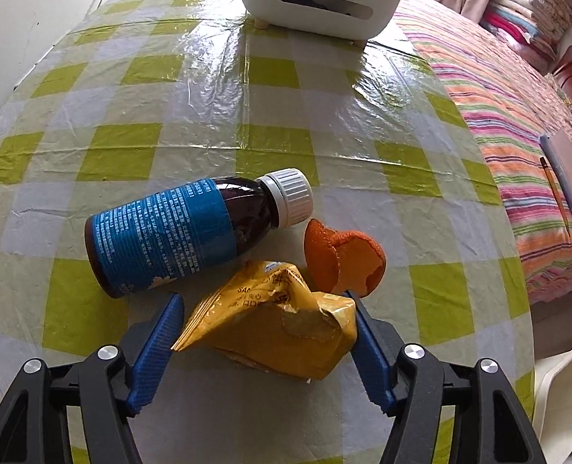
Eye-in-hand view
**Depth estimate for point <53, 332>, please.
A) 23.6 centimeters
B) 10.8 centimeters**
B

**Need the farther of point <406, 371> and point <481, 189> from the camera.
A) point <406, 371>
B) point <481, 189>**
B

**What's the camera depth reading for point <137, 4>?
A) 19.7 centimeters
B) 28.8 centimeters**
B

**Tell me which of point <455, 52> and point <173, 427> sits nearer to the lens.
A) point <173, 427>
B) point <455, 52>**
A

